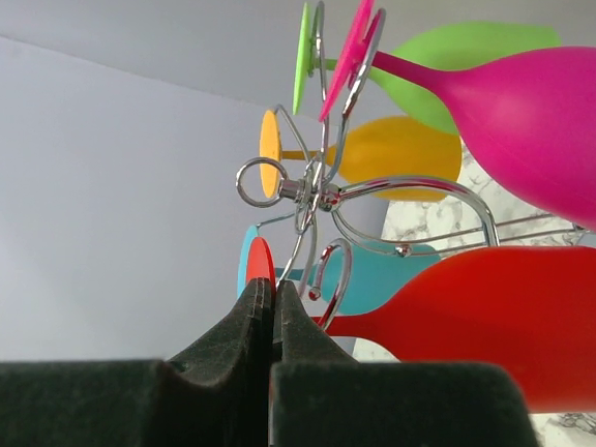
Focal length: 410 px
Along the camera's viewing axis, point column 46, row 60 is 29.8 inches out.
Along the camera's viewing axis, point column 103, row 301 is 31.6 inches out.
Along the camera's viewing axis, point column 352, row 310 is 13.6 inches out.
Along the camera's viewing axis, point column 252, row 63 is 24.8 inches out.
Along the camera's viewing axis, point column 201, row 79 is 29.5 inches out.
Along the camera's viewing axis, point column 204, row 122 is 32.8 inches out.
